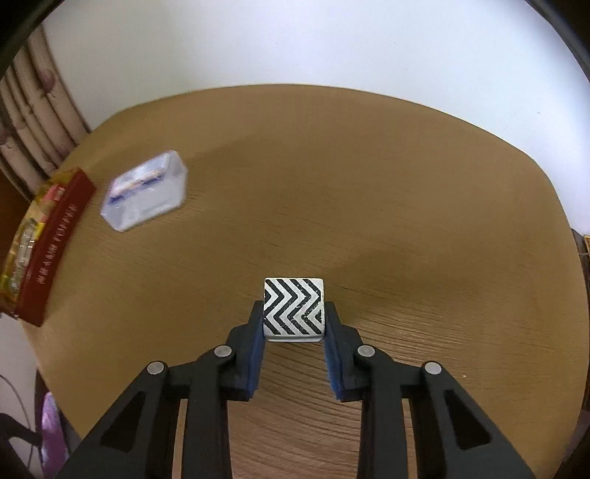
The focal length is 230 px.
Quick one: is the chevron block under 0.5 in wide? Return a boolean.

false

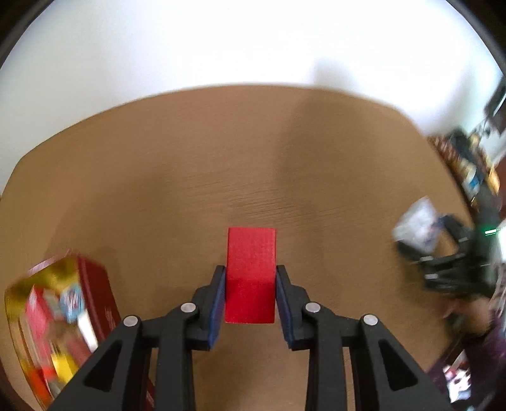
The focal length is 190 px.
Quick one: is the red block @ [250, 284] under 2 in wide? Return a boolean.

true

